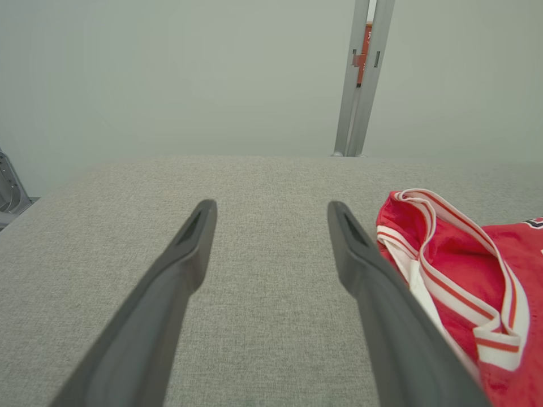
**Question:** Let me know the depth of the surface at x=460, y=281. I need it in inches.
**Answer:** 8.6 in

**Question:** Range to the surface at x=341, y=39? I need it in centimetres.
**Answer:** 62.0 cm

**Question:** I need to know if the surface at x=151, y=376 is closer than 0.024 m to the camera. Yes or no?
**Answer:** no

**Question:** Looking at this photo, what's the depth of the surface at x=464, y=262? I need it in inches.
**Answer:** 9.2 in

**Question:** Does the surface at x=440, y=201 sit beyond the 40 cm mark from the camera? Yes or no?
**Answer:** no

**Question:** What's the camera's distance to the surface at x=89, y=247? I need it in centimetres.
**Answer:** 27.5 cm

